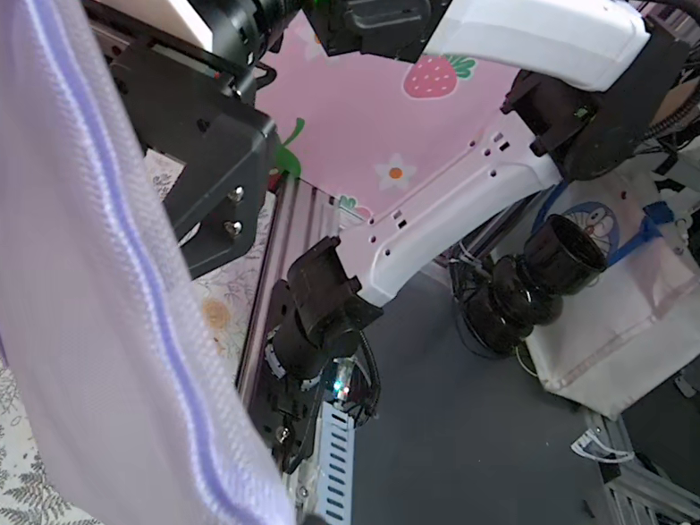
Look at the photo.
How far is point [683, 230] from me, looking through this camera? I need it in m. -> Its depth is about 0.767 m.
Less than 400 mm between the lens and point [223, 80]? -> yes
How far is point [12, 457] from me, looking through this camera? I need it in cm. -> 44.9 cm from the camera.
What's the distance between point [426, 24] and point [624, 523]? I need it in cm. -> Around 66.0 cm.
